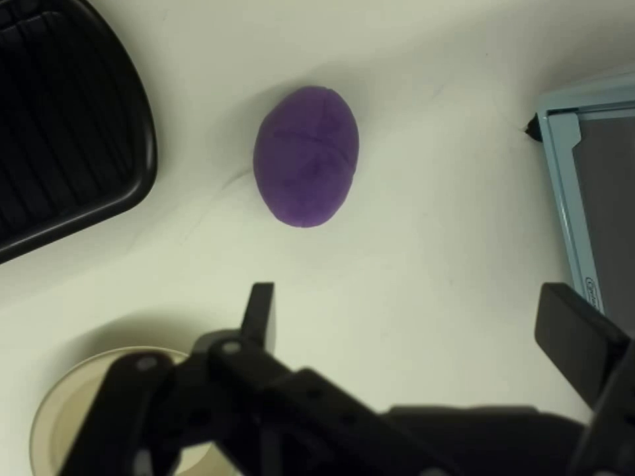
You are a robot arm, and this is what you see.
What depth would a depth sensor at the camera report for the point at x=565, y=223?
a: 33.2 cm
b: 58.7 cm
a: 33.2 cm

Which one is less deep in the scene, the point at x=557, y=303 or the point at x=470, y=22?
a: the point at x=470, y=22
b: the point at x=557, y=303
b: the point at x=557, y=303

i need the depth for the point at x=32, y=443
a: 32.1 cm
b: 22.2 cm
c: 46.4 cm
a: 32.1 cm

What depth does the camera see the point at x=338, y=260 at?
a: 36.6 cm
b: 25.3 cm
a: 36.6 cm

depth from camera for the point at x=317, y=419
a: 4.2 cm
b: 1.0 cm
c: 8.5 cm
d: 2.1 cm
c: 8.5 cm

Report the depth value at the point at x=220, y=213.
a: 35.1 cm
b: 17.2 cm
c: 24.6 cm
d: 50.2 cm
a: 35.1 cm

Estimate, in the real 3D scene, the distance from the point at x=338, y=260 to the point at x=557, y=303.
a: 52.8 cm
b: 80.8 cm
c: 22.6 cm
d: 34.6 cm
c: 22.6 cm

